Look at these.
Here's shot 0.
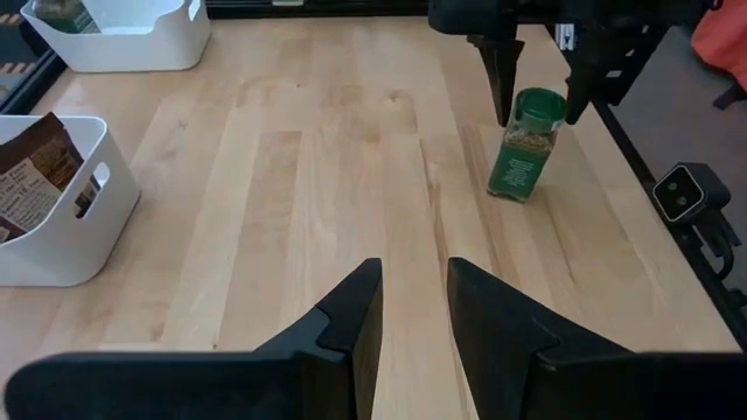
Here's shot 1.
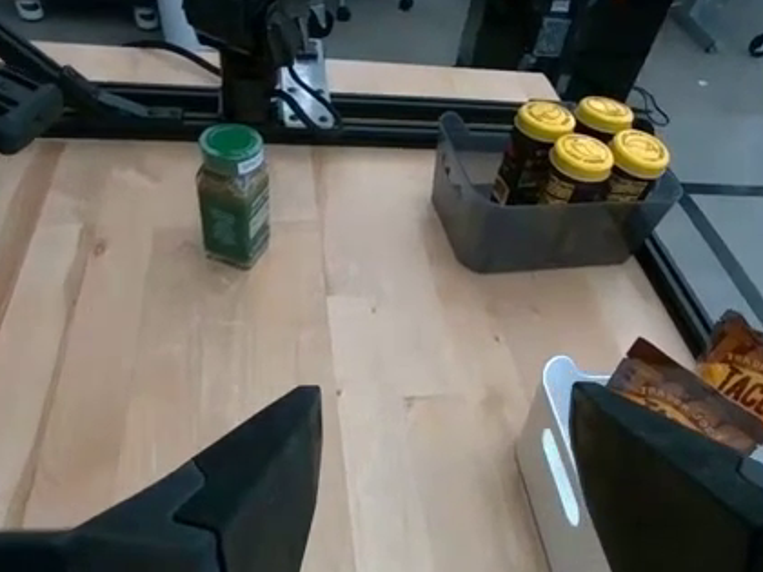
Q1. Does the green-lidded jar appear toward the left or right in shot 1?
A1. left

